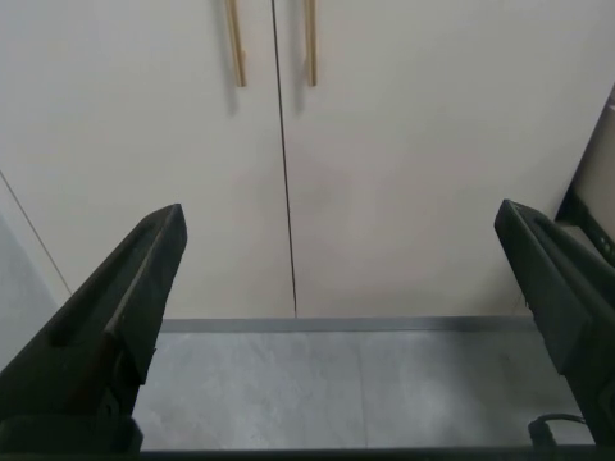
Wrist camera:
**Question:** How far from point (488, 254) is point (437, 62) in cm? Just the number.
**Answer:** 34.6

**Question:** How far away from the viewer does the cabinet doors located at (294, 167) sit in cm? Just the number.
**Answer:** 58.7

**Question:** Can you tell me whether point (204, 352) or point (559, 103) is closer to the camera?
**Answer:** point (559, 103)

**Question:** What's the depth to point (437, 62) in cm? Just the number.
**Answer:** 49.2

**Question:** Would you say point (295, 31) or point (393, 181) is farther from the camera?
**Answer:** point (393, 181)

